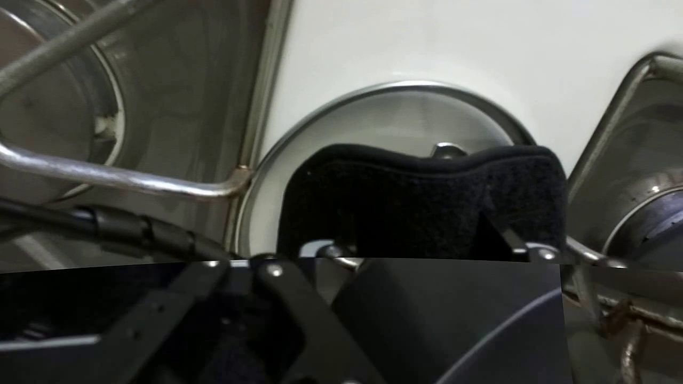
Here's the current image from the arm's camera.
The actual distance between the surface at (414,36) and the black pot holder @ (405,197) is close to 7.7 cm.
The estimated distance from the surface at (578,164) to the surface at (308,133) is 15.1 cm.
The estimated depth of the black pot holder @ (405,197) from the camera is 14.7 cm.
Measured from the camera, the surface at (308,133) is 18.5 cm away.
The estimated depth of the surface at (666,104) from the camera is 21.7 cm.
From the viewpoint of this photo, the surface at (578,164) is 21.8 cm away.
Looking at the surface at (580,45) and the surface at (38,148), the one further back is the surface at (580,45).
